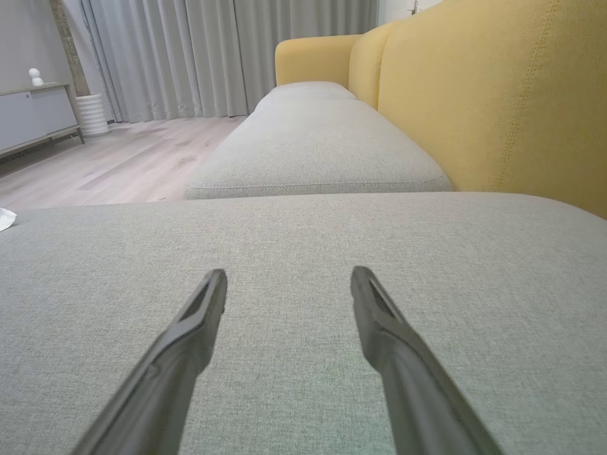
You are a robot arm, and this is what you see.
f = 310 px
I'm checking: the spot at pixel x=134, y=47 further than 500 cm from the camera? Answer yes or no.
Answer:
No
How far is the spot at pixel x=562, y=165 from where the picture was taken?
Answer:
53.3 cm
Depth-wise, which is further back, the spot at pixel x=267, y=423 or the spot at pixel x=60, y=359?
Answer:
The spot at pixel x=60, y=359
farther from camera: the spot at pixel x=541, y=74 or the spot at pixel x=304, y=397?
Answer:
The spot at pixel x=541, y=74
